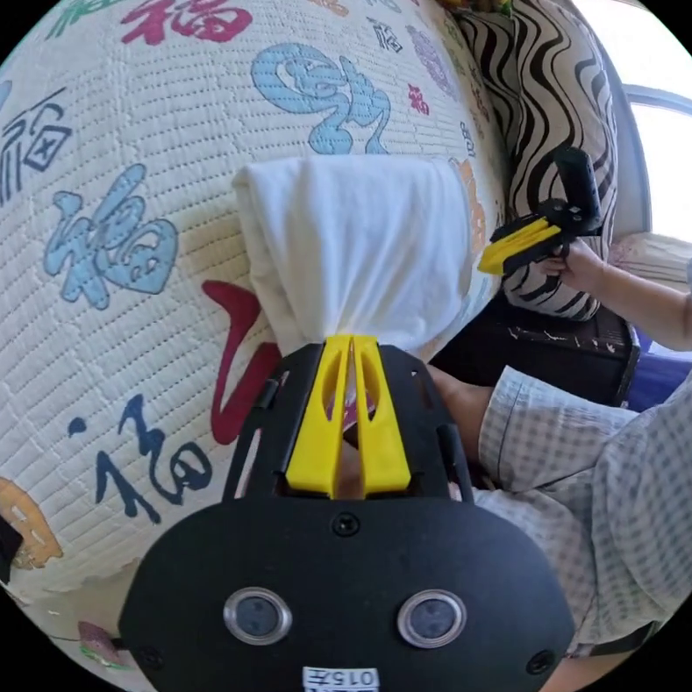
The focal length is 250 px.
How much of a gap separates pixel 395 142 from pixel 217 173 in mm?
242

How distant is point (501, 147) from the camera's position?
571 mm

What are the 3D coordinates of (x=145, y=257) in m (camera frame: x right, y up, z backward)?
(-0.145, 0.061, -0.134)

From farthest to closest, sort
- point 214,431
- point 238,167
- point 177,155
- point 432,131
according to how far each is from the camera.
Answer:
point 432,131 > point 214,431 > point 238,167 > point 177,155

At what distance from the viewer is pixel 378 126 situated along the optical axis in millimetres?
230

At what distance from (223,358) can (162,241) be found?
0.104 metres

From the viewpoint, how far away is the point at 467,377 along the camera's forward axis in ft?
2.469

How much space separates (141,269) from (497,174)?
0.852 m

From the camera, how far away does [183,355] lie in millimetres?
168

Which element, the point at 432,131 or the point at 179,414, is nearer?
the point at 179,414

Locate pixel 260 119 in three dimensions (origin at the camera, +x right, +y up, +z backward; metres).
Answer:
(-0.078, 0.196, -0.150)

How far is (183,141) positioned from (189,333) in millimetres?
152

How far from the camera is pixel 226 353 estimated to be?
191 millimetres

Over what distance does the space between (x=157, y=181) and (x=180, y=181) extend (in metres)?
0.018

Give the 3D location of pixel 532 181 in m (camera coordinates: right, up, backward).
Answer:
(0.510, 0.442, -0.452)

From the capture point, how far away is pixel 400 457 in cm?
6.9

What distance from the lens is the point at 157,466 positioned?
161mm

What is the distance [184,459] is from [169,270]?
15.8cm

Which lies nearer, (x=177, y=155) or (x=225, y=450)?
(x=177, y=155)

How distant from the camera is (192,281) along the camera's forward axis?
16.1 centimetres

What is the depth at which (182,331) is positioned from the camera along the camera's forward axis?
0.164 metres

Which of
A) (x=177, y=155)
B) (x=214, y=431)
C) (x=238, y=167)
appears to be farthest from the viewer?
(x=214, y=431)

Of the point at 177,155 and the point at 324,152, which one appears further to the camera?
the point at 324,152
